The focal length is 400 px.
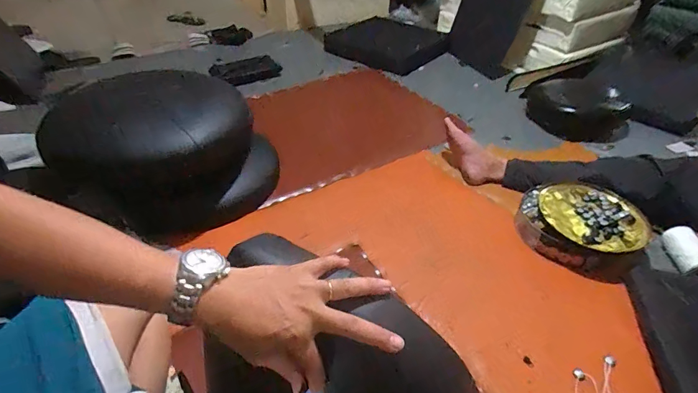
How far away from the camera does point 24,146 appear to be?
1201 millimetres

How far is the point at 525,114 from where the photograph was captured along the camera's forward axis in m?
1.600

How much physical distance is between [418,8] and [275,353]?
2.302m

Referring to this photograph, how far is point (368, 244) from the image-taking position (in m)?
0.997

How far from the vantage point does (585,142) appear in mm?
1381

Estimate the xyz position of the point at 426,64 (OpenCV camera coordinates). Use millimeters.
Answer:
(344, -585, 1779)

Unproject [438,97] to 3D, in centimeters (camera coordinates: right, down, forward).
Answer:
(38.9, -43.0, 174.4)

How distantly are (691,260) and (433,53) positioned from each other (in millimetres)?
1226

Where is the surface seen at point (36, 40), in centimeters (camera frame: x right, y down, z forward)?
(-146.7, -73.2, 187.8)

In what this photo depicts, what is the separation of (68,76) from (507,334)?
6.137 ft

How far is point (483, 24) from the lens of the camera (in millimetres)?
1709

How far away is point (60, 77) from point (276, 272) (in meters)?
1.814

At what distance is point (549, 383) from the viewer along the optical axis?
29.55 inches

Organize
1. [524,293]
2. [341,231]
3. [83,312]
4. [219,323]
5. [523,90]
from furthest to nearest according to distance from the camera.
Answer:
[523,90] > [341,231] > [524,293] > [83,312] > [219,323]

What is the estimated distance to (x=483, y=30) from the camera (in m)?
1.711

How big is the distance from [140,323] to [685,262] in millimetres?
1142

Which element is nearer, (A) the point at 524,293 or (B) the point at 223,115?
(A) the point at 524,293

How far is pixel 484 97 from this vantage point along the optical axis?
5.557 ft

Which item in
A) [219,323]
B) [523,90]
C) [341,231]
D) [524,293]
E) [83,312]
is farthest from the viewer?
[523,90]

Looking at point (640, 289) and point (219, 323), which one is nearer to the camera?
point (219, 323)

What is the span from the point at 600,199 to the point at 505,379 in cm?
57.3

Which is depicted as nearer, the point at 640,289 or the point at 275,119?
the point at 640,289

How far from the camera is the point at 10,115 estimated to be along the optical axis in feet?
4.618
